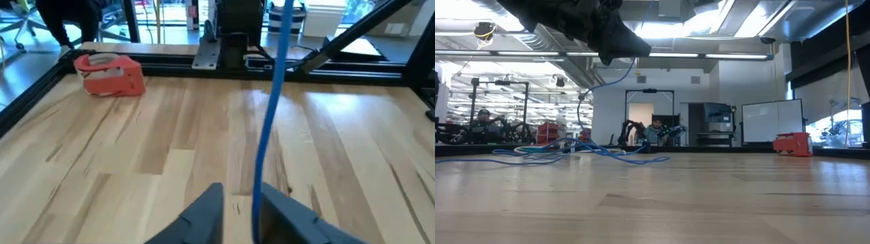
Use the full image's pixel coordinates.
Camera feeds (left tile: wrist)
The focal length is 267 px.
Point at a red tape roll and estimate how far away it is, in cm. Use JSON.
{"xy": [109, 74], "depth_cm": 49.1}
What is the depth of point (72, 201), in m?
0.332
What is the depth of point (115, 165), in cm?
37.9
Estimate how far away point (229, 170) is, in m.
0.370
